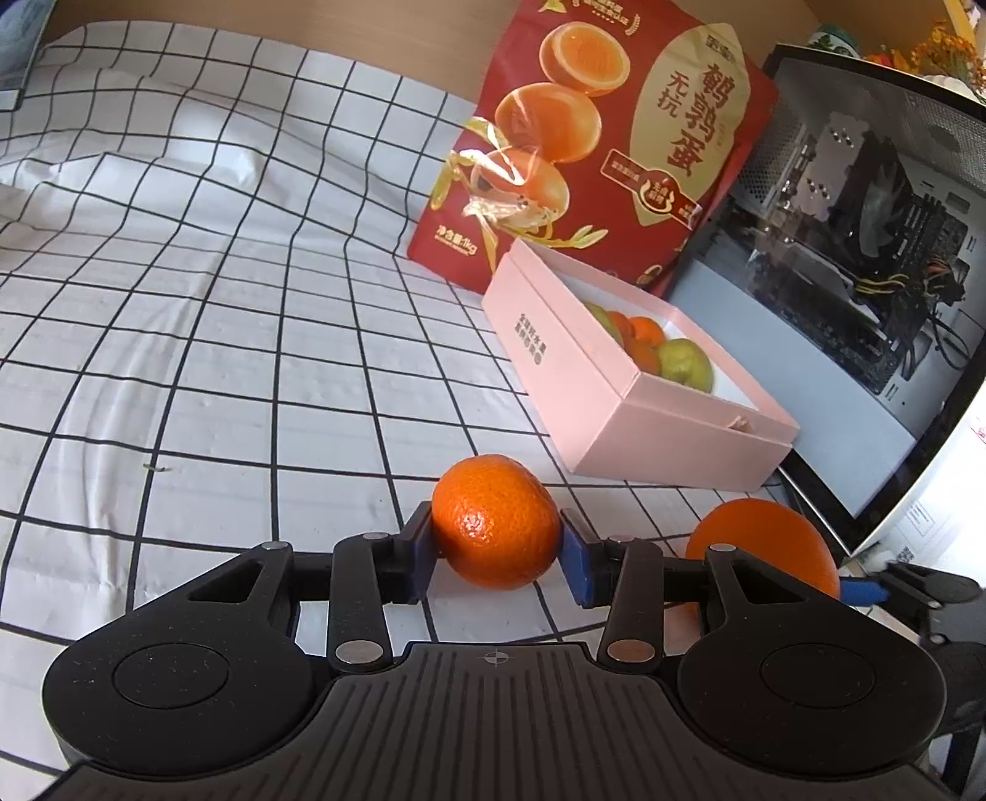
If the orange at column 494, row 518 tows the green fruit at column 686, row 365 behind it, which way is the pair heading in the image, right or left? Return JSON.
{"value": "left"}
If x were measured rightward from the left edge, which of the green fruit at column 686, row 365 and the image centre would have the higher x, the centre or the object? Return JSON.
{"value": "the object"}
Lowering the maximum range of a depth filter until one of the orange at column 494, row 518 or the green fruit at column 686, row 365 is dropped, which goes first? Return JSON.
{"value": "the green fruit"}
